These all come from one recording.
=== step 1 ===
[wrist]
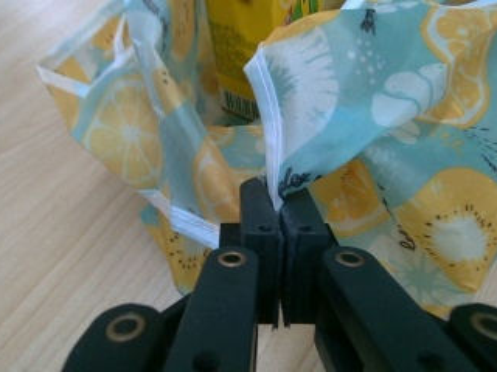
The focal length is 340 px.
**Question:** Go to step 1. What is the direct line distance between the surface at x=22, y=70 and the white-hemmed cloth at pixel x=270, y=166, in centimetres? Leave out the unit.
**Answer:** 28.2

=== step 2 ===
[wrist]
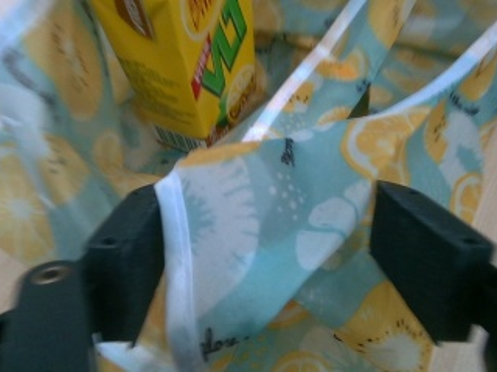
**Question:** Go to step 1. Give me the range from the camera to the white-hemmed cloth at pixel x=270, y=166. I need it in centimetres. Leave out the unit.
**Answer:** 9.8

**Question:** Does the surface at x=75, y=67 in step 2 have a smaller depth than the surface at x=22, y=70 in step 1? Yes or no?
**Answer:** yes

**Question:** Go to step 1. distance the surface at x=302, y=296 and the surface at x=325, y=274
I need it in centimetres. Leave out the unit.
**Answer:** 1.4

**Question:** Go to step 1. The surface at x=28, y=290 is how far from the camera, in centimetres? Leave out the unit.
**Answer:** 18.3

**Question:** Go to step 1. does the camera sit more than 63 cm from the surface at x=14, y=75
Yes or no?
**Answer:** no

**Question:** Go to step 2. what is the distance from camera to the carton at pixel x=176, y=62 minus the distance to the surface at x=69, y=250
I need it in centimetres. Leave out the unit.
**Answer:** 2.7

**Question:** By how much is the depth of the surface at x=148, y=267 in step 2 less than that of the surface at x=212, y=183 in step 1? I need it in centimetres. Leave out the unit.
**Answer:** 5.1

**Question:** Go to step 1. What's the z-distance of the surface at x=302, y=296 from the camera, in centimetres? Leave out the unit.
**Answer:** 8.2

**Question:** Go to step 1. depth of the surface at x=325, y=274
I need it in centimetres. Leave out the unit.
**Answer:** 7.1

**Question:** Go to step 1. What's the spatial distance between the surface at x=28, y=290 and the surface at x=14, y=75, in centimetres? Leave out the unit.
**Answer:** 19.2

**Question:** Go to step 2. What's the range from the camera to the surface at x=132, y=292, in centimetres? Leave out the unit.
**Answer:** 7.1

